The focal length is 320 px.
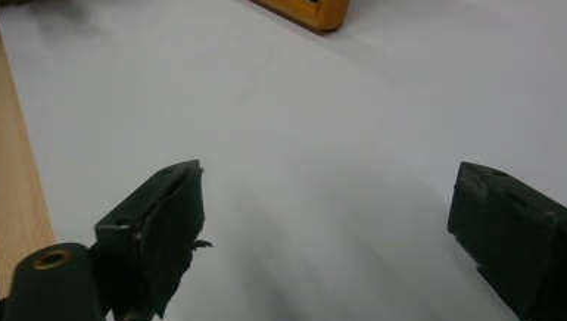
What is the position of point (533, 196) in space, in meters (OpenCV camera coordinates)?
(0.058, 0.008, 0.071)

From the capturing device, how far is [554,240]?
0.199 ft

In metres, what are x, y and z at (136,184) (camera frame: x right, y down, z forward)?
(-0.076, 0.013, 0.168)

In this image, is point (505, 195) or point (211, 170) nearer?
point (505, 195)

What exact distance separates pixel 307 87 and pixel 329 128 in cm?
3.9

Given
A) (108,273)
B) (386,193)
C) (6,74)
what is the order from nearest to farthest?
1. (108,273)
2. (386,193)
3. (6,74)

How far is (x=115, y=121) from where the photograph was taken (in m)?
0.204

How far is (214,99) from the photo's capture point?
0.205m

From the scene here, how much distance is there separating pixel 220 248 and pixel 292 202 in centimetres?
3.8

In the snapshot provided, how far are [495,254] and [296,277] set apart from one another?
2.86 inches

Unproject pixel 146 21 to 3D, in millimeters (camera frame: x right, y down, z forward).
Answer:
(-121, -123, 287)

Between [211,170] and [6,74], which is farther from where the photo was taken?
[6,74]

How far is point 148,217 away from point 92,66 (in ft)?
0.765

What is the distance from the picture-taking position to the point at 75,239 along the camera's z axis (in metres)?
0.151

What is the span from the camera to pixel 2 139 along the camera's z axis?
0.685 feet

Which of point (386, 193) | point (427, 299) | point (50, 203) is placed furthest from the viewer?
point (50, 203)

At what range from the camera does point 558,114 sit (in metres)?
0.161

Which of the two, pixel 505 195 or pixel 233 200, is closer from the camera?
pixel 505 195

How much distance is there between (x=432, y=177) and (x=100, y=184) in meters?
0.168

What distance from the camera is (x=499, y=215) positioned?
0.074 metres

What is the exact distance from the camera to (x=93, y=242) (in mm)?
150

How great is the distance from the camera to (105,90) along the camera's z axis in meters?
0.227

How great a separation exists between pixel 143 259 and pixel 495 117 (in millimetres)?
178
